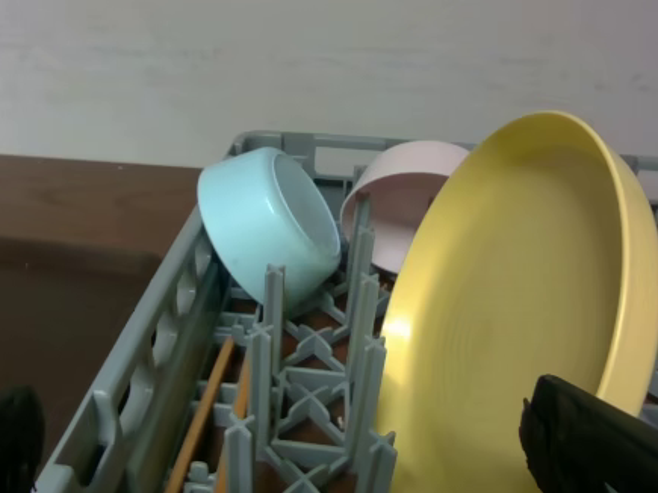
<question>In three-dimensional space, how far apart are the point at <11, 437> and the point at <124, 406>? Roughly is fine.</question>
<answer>About 5 inches</answer>
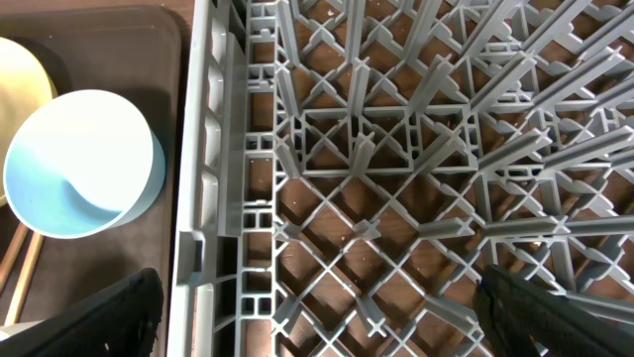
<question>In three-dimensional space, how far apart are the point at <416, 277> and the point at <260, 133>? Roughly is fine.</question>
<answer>About 7 inches</answer>
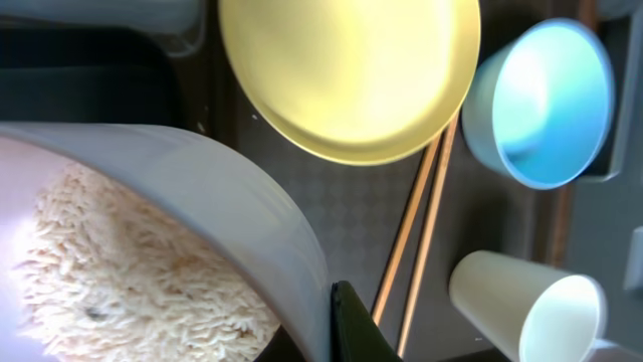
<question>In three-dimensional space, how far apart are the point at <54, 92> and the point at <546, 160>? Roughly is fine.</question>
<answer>About 14 inches</answer>
